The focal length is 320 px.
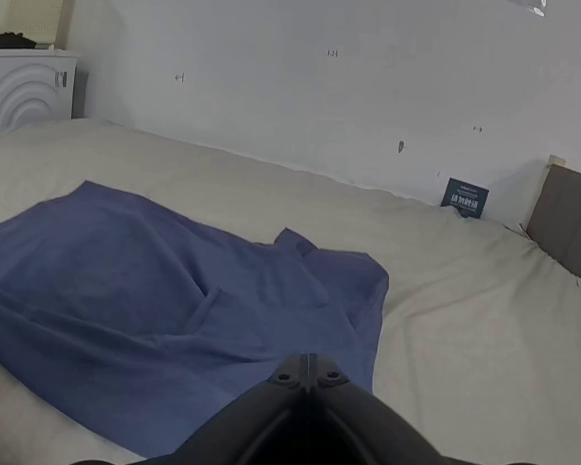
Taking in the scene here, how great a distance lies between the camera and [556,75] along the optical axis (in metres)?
0.861

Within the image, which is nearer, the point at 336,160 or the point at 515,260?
the point at 515,260

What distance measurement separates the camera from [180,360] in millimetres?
298

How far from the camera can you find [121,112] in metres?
1.393

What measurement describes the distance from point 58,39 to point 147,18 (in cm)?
75.7

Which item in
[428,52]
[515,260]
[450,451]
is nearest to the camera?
[450,451]

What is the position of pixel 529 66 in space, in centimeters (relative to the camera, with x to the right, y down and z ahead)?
(92.6, -64.8, 88.7)

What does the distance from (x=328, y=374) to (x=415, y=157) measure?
1197 mm

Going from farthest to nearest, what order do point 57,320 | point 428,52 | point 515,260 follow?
1. point 428,52
2. point 515,260
3. point 57,320

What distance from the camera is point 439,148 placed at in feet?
3.631

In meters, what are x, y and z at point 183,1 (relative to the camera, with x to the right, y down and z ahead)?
(-0.496, -1.027, 1.130)

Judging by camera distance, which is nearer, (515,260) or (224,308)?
(224,308)

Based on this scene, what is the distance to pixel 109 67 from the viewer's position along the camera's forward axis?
1.327 m

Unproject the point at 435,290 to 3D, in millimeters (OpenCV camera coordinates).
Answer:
(251, 102, 510)

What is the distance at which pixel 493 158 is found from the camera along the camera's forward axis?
105.8 centimetres

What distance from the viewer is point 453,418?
0.283m

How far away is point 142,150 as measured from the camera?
942 millimetres

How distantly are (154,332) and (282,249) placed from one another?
0.773 feet

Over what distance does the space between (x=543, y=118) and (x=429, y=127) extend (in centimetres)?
50.3

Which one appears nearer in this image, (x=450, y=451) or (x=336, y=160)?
(x=450, y=451)

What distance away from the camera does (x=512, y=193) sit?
1.078 m

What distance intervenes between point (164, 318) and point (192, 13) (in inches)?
53.42

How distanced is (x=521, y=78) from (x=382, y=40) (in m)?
0.576
